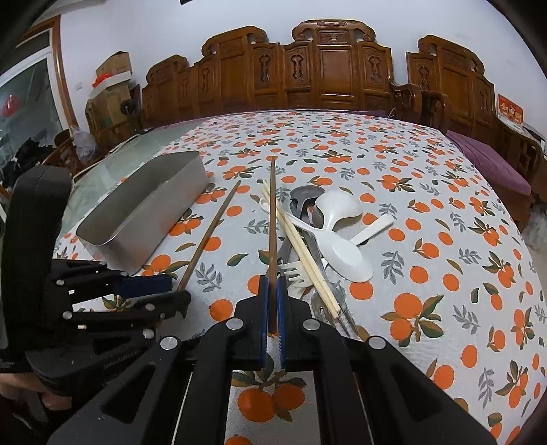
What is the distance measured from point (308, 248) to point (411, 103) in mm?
752

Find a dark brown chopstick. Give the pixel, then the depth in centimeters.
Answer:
(211, 229), 24.1 centimeters

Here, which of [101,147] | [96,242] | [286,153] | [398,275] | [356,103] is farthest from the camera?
[101,147]

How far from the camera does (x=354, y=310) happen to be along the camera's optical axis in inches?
5.88

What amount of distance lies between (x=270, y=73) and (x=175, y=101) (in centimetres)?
86.8

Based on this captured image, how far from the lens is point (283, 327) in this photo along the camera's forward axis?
0.076 metres

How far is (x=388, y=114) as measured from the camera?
3.059 ft

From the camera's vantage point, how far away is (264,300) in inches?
3.66

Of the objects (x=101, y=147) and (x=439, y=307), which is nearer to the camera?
(x=439, y=307)

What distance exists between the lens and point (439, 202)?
0.745 feet

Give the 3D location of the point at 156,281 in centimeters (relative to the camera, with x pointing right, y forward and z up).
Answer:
(-10.5, 16.7, -4.5)

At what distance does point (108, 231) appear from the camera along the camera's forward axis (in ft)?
0.842

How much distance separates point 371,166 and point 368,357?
319 millimetres

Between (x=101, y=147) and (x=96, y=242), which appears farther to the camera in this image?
(x=101, y=147)

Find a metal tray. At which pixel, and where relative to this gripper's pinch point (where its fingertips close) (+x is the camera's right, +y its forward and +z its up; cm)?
(137,219), offset (-14.8, 6.6, 4.9)

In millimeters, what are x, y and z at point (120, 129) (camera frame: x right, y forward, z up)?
(-1382, 1376, 925)

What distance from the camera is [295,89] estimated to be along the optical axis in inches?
43.45

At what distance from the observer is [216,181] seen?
1.066ft

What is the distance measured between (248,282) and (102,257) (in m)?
0.172
